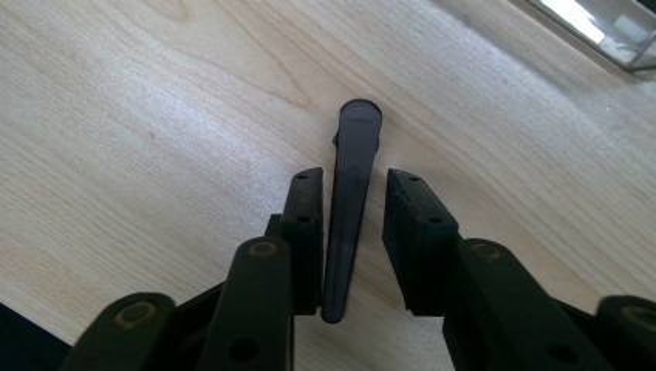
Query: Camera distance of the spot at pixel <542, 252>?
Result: 11.4 cm.
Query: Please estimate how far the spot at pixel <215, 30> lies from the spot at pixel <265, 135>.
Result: 3.7 cm.
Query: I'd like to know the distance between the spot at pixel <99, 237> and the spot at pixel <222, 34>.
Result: 8.7 cm.
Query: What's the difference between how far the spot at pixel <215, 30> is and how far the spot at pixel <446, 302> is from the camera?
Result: 3.4 cm.
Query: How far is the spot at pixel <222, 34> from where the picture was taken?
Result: 10.8 cm.
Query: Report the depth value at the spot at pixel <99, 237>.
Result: 12.5 cm.
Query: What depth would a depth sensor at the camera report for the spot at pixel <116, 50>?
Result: 11.1 cm.
